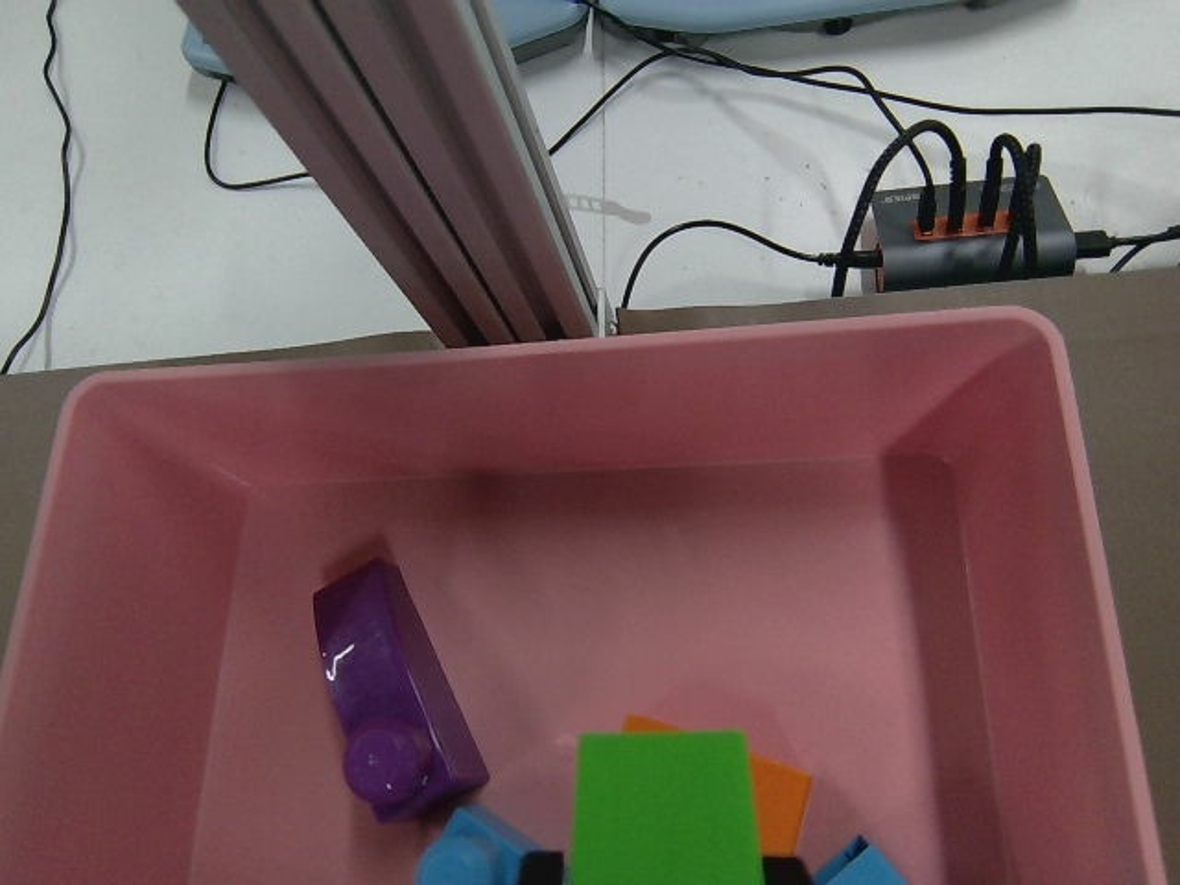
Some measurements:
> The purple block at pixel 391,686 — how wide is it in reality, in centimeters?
I'd put it at 4.2 centimeters.
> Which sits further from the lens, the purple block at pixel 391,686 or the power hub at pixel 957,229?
The power hub is further away.
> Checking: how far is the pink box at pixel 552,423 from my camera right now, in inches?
The pink box at pixel 552,423 sits about 12.5 inches away.
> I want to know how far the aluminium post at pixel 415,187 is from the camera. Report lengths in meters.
Maybe 0.249 meters.
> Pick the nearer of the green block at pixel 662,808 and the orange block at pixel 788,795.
The green block is closest.
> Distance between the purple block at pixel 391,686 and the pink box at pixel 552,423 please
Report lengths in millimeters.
They're about 110 millimeters apart.
